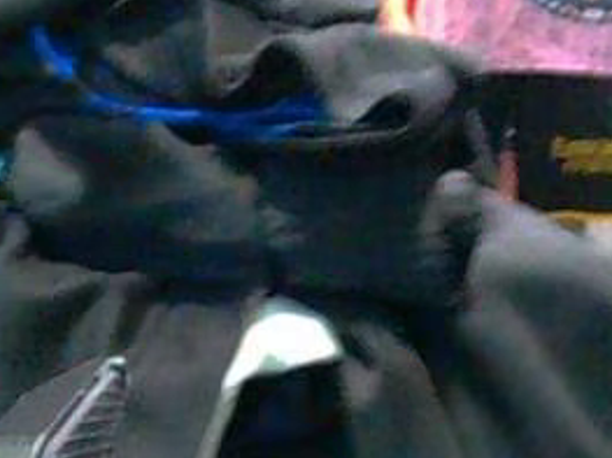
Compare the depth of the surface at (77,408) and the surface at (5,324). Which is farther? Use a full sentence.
Between the surface at (77,408) and the surface at (5,324), the object deeper in the scene is the surface at (5,324).
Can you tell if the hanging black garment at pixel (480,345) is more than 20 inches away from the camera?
no
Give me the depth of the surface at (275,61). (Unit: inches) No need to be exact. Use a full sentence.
Measured from the camera, the surface at (275,61) is 9 inches away.
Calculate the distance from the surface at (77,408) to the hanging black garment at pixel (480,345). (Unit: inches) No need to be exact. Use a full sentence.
The actual distance between the surface at (77,408) and the hanging black garment at pixel (480,345) is close to 7 inches.
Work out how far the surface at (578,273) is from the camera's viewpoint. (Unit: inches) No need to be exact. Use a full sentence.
In this image, the depth of the surface at (578,273) is roughly 11 inches.
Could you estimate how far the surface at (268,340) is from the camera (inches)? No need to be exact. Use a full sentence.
The camera sees the surface at (268,340) at a depth of 9 inches.
